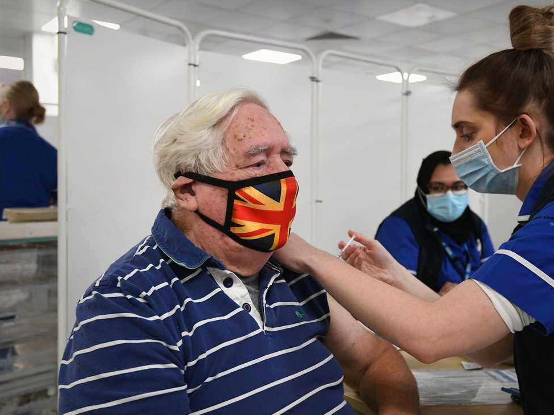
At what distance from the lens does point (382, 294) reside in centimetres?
121

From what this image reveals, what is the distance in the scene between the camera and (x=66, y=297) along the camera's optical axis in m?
2.46

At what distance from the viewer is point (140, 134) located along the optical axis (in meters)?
2.77

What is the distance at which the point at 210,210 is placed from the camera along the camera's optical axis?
4.19 ft

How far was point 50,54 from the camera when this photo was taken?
297 inches

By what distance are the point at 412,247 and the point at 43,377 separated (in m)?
2.00

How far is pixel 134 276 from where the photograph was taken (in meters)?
1.13

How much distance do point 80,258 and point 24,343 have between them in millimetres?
767

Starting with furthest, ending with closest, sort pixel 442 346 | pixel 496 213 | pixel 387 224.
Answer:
pixel 496 213, pixel 387 224, pixel 442 346

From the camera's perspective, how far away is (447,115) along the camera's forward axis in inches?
176

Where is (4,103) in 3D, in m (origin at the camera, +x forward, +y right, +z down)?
(3.59, -1.67, -0.63)

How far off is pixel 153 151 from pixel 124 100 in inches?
55.5

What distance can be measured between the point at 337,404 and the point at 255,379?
0.91 feet

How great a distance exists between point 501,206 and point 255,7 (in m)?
3.44

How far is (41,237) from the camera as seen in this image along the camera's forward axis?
2811 mm

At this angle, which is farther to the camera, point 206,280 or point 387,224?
point 387,224

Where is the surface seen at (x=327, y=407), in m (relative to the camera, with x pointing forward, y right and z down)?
(1.27, 0.11, 0.45)

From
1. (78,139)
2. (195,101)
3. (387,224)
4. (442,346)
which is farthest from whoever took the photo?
(387,224)

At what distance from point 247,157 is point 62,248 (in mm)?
1446

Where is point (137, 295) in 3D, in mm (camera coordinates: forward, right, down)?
(1092, -264, 167)

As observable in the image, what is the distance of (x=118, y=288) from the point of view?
1089mm

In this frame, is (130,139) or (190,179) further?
(130,139)

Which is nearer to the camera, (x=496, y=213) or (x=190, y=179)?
(x=190, y=179)
